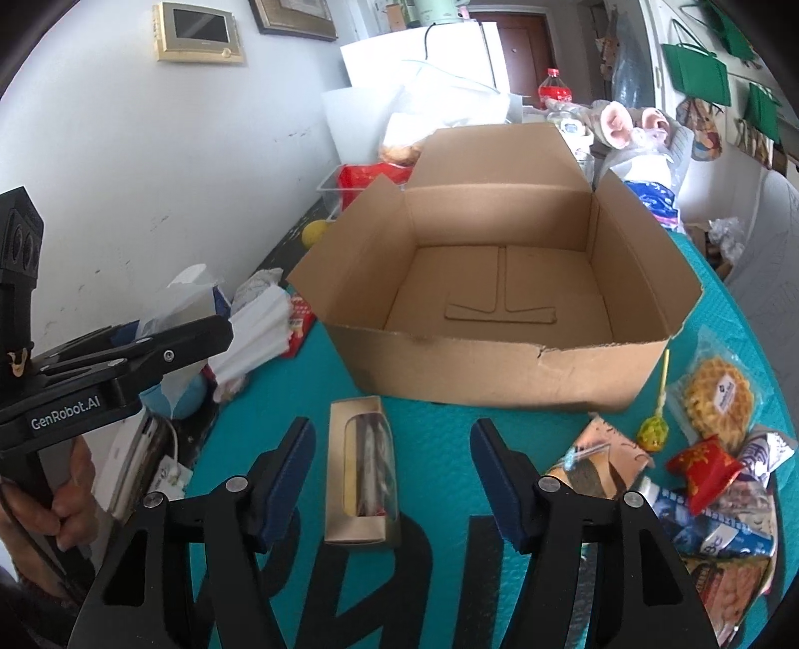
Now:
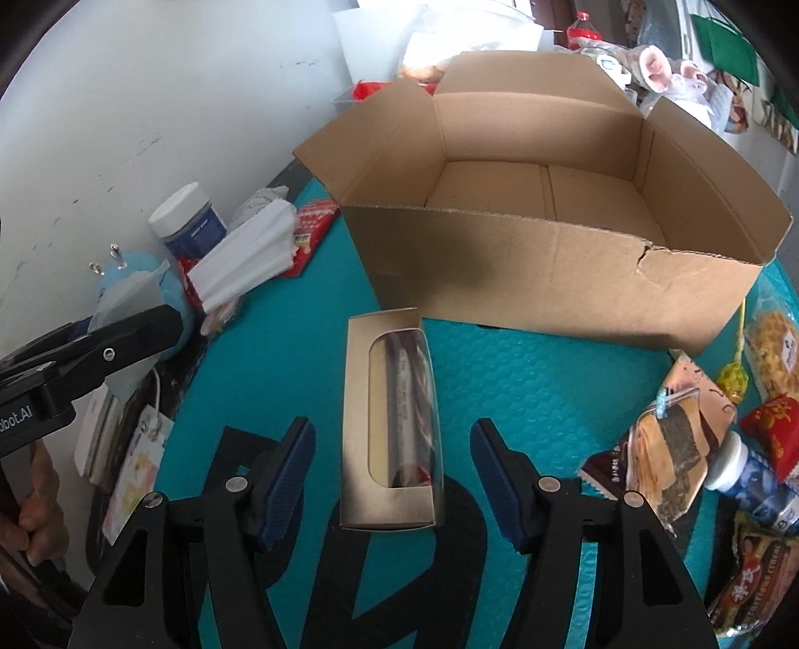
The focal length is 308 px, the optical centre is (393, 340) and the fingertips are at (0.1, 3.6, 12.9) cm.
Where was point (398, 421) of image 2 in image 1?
[364, 474]
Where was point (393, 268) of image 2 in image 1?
[364, 364]
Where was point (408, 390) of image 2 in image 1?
[371, 454]
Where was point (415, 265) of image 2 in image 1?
[380, 363]
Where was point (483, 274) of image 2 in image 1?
[428, 370]
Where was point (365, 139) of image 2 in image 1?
[342, 256]
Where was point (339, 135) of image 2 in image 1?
[321, 259]
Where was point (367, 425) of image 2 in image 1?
[344, 477]
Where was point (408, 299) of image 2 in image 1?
[377, 384]
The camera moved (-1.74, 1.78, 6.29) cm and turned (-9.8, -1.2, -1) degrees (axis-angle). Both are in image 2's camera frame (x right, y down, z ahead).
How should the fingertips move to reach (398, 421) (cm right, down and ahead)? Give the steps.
In image 1: (364, 474)
Lens distortion: too large to triangulate
Depth by eye ≈ 11.9 cm
Right of the camera = (x − centre x) × depth ÷ focal length = (398 − 393) × 11.9 ÷ 308 = 0.2 cm
Down from the camera = (y − centre y) × depth ÷ focal length = (421 − 340) × 11.9 ÷ 308 = 3.1 cm
Offset = (right, down, depth) − fingertips = (0.2, 3.1, 11.9) − (0.1, 3.6, 12.9) = (0.1, -0.5, -1.0) cm
If I closed now, would that point be between the fingertips? yes
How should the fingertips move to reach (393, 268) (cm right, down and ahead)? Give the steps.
In image 1: (364, 364)
Lens distortion: small
With the camera's turn undone = (364, 364) rotated by (9.8, 1.2, 1) degrees = (371, 311)
Parallax in y = 311 − 268 = 43 px
Pixels from centre = 311 − 340 = -29 px
Depth = (focal length × move down − pixels from centre × move ahead) ÷ parallax = (308 × 1.78 − (-29) × 6.29) ÷ 43 = (548.24 − (-182.41)) ÷ 43 = 730.65 ÷ 43 = 17.0 cm
Right of the camera = (x − centre x) × depth ÷ focal length = (393 − 393) × 17.0 ÷ 308 = 0.0 cm
Down from the camera = (y − centre y) × depth ÷ focal length = (268 − 340) × 17.0 ÷ 308 = -4.0 cm
Offset = (right, down, depth) − fingertips = (0.0, -4.0, 17.0) − (0.1, 3.6, 12.9) = (-0.1, -7.6, 4.1) cm
If I closed now, would that point be between the fingertips? no
